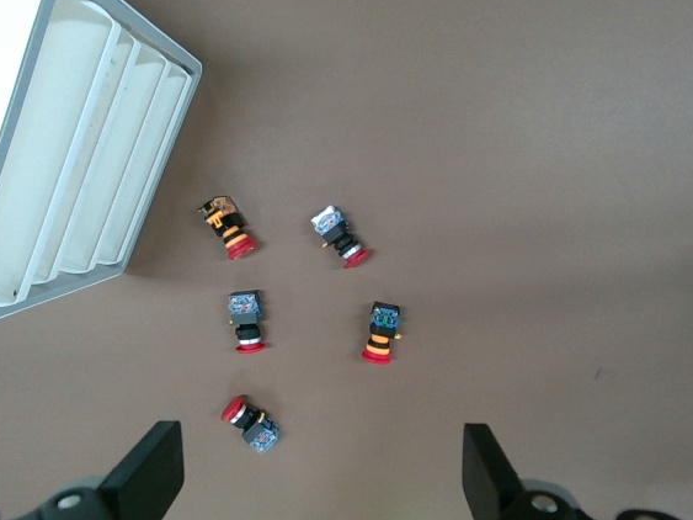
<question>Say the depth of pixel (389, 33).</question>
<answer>I'd say 57.7 centimeters.</answer>
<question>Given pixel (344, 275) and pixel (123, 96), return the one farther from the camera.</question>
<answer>Pixel (344, 275) is the farther one.</answer>
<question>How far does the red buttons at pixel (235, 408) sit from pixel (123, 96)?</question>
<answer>They're about 39.6 centimeters apart.</answer>
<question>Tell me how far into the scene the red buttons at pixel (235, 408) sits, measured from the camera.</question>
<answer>About 62.7 centimeters.</answer>
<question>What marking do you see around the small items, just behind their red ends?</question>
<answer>White or orange bands</answer>
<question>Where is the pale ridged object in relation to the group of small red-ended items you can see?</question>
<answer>It is above and to the left of them, on the same brownish surface.</answer>
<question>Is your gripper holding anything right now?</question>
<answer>No, its dark fingers are apart with nothing between them.</answer>
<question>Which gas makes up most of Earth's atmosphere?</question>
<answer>Nitrogen</answer>
